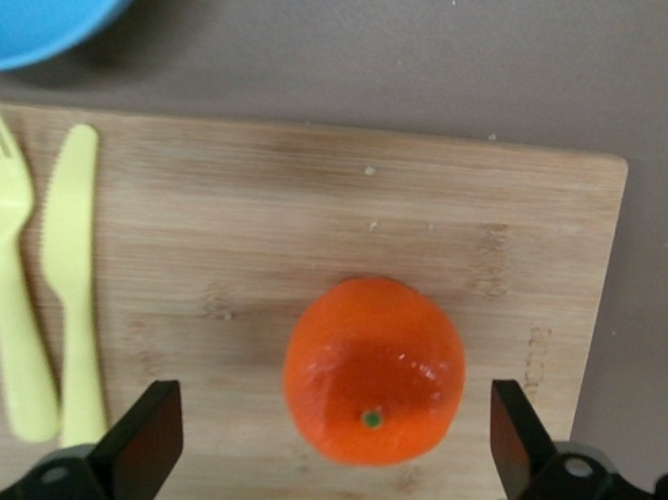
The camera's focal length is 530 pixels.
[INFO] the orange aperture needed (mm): 72
